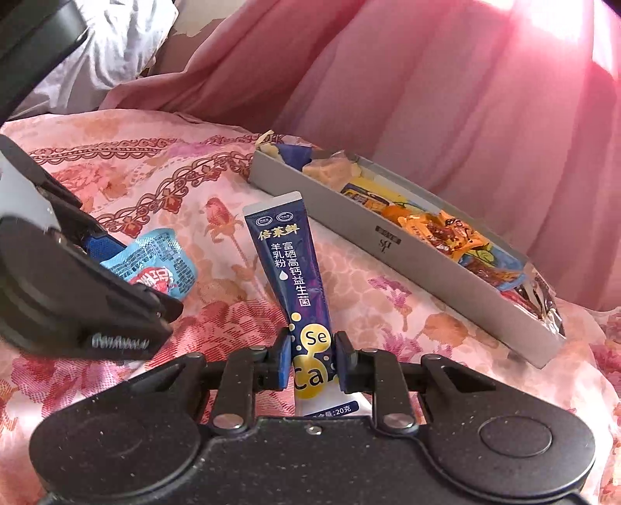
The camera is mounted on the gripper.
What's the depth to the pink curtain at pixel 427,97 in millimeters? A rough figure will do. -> It's roughly 484 millimetres from the lens.
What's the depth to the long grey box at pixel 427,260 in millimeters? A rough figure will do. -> It's roughly 213 millimetres from the lens.
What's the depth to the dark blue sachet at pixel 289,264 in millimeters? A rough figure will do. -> It's roughly 139 millimetres from the lens.
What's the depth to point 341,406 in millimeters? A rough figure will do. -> It's roughly 120 millimetres from the lens.
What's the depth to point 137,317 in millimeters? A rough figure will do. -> It's roughly 94 millimetres from the lens.
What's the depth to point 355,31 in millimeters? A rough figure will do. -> It's roughly 407 millimetres from the lens.
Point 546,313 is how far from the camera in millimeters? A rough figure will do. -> Estimated at 176 millimetres.
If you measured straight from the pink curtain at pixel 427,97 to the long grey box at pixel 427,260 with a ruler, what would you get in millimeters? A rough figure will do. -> I'd say 458 millimetres.
